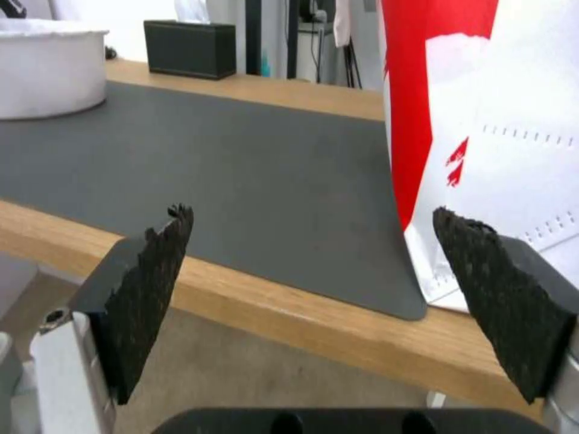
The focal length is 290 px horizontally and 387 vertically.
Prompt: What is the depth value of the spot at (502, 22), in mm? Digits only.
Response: 158

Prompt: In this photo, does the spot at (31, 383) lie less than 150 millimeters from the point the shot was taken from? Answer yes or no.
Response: yes

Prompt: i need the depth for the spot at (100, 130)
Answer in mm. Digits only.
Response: 450

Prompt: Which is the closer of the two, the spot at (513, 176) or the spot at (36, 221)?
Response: spot at (513, 176)

